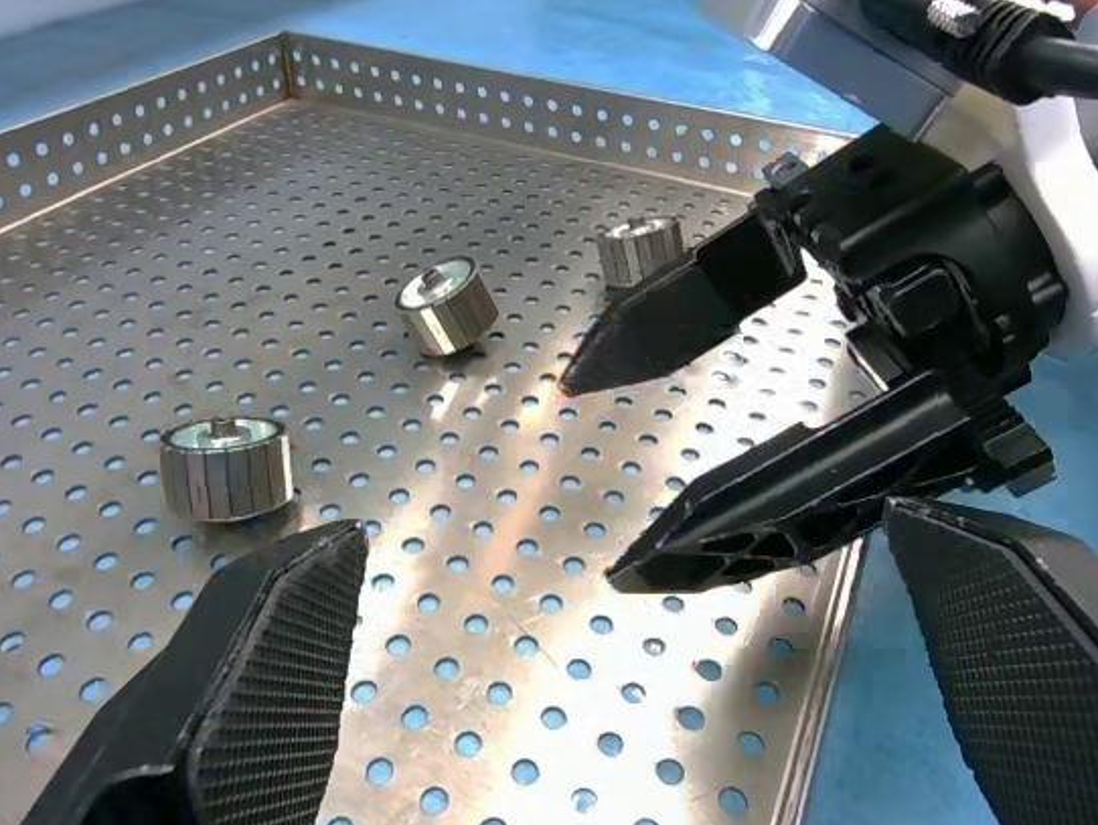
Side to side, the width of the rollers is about 36 mm.
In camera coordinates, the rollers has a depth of 224 mm.
